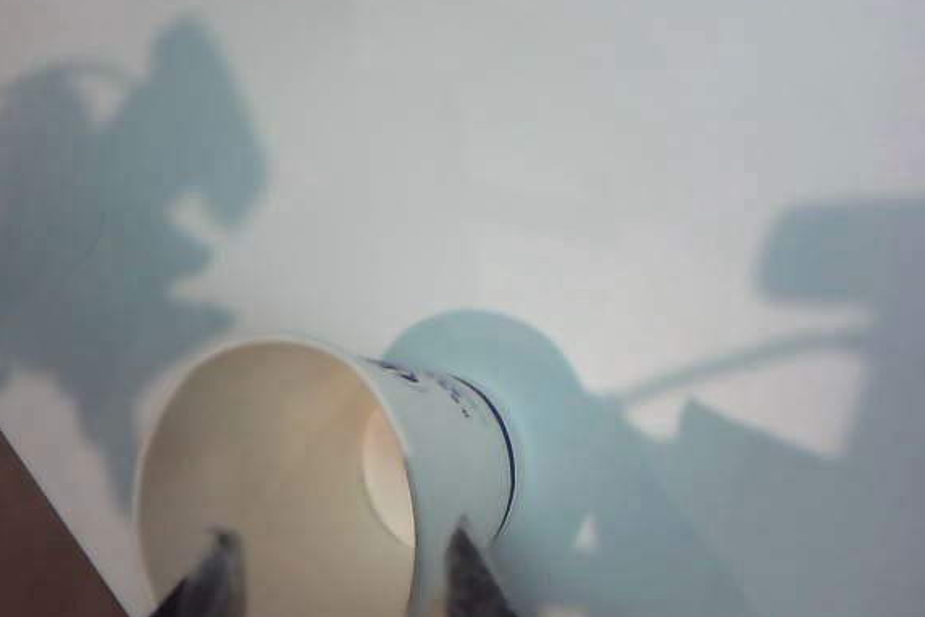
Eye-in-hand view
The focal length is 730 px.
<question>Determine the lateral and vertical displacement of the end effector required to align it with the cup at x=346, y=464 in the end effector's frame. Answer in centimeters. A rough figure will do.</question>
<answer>Left: 2 cm, then down: 10 cm.</answer>
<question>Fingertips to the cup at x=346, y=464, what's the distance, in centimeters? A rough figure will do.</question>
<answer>14 cm.</answer>
